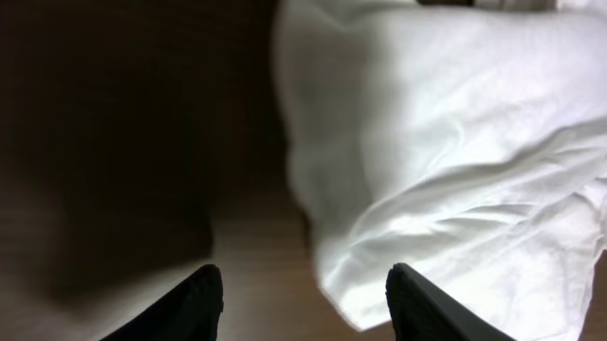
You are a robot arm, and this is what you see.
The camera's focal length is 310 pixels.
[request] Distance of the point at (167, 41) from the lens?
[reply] Approx. 8.9 centimeters.
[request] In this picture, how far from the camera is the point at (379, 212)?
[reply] Approx. 13.0 centimeters.
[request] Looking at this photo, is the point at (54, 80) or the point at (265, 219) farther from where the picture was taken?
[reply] The point at (265, 219).
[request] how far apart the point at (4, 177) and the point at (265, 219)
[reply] Approx. 7.3 centimeters.
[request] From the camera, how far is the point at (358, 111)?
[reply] Approx. 12.2 centimeters.
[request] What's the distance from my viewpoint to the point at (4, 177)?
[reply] Approx. 7.9 centimeters.
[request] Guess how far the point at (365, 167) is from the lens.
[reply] Approx. 12.5 centimeters.
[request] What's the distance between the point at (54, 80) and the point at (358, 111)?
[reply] Approx. 9.6 centimeters.
